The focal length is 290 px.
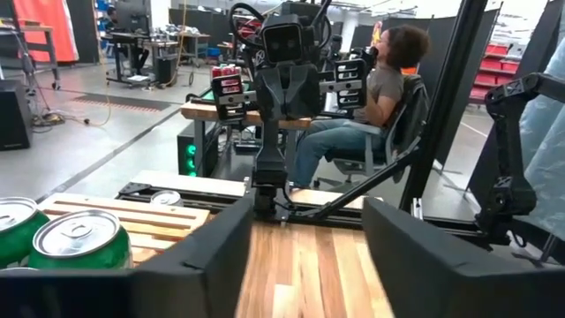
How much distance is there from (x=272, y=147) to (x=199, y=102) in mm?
1240

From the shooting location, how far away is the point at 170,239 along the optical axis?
40.2cm

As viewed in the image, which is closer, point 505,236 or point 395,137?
point 505,236

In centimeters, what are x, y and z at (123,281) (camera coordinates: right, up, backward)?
(-2.0, -1.5, -3.5)

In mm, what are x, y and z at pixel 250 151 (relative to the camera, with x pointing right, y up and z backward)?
(-325, 94, -2746)

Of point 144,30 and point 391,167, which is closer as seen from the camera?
point 391,167

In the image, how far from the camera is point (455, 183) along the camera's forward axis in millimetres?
2971

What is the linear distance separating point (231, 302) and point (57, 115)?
437.8 centimetres

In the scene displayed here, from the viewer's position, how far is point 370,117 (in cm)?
192.9

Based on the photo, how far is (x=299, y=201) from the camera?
2.673 feet

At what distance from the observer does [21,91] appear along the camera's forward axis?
9.131 ft

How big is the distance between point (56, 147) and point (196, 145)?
2.01 m

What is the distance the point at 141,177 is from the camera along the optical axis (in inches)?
33.55

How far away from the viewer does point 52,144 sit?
115.29 inches

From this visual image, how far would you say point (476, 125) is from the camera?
465.9 centimetres

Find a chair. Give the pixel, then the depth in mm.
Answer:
[412,116], 1962 mm

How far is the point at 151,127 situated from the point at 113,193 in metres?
1.58
